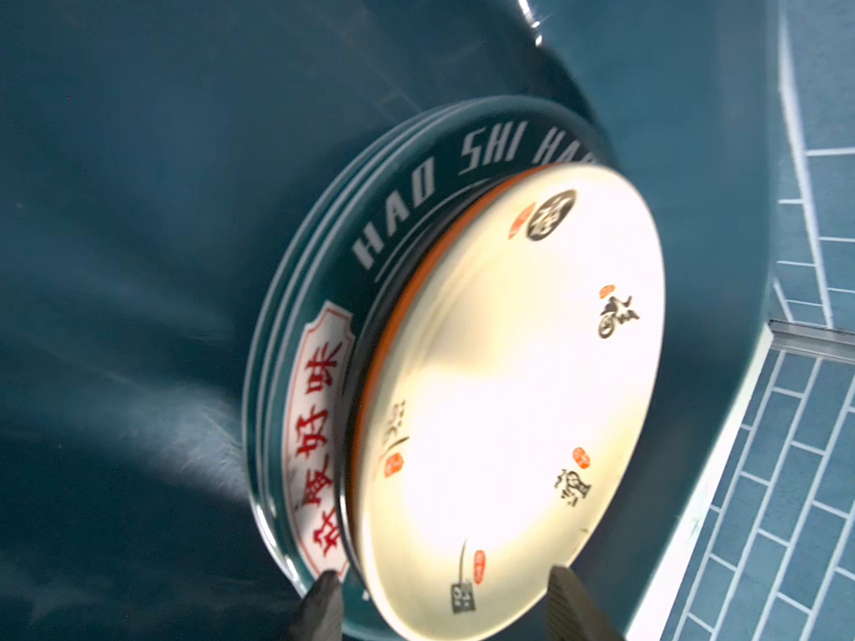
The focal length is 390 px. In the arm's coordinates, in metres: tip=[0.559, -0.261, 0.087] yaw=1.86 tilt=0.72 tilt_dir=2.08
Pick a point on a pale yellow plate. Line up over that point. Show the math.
Pale yellow plate: at (510, 400)
Spot straight below the gripper: (398, 514)
Offset right in the image ≈ 0.051 m
Offset up in the image ≈ 0.014 m
Image right, in the arm's axes = (cos(yaw), sin(yaw)) = (cos(1.86), sin(1.86)) = (-0.285, 0.958)
Image up, in the arm's axes = (-sin(yaw), cos(yaw)) = (-0.958, -0.285)
Move = offset right · image right + offset up · image up = 0.051 · (-0.285, 0.958) + 0.014 · (-0.958, -0.285) = (-0.028, 0.045) m
New position = tip + move = (0.559, -0.261) + (-0.028, 0.045) = (0.531, -0.216) m
Length of the move = √((-0.028)² + 0.045²) = 0.053 m
Already lined up (within 0.02 m)? 0.053 ≥ 0.02, so no
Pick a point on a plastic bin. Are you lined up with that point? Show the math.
Plastic bin: at (76, 217)
Spot straight below the gripper: (398, 514)
Offset right in the image ≈ -0.052 m
Offset up in the image ≈ 0.076 m
Image right, in the arm's axes = (cos(yaw), sin(yaw)) = (cos(1.86), sin(1.86)) = (-0.285, 0.958)
Image up, in the arm's axes = (-sin(yaw), cos(yaw)) = (-0.958, -0.285)
Move = offset right · image right + offset up · image up = -0.052 · (-0.285, 0.958) + 0.076 · (-0.958, -0.285) = (-0.058, -0.071) m
New position = tip + move = (0.559, -0.261) + (-0.058, -0.071) = (0.501, -0.332) m
Length of the move = √((-0.058)² + (-0.071)²) = 0.092 m
Lined up (within 0.02 m)? 0.092 ≥ 0.02, so no
